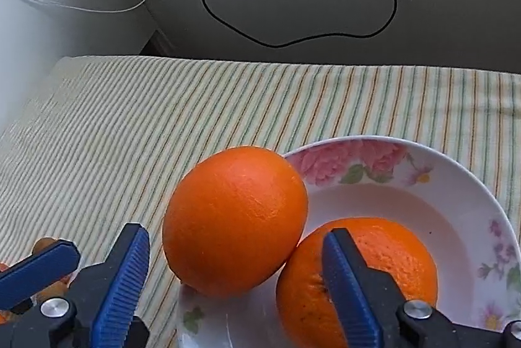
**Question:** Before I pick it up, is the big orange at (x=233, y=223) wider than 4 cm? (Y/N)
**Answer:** Y

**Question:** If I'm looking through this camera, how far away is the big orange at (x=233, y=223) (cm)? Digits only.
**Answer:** 15.2

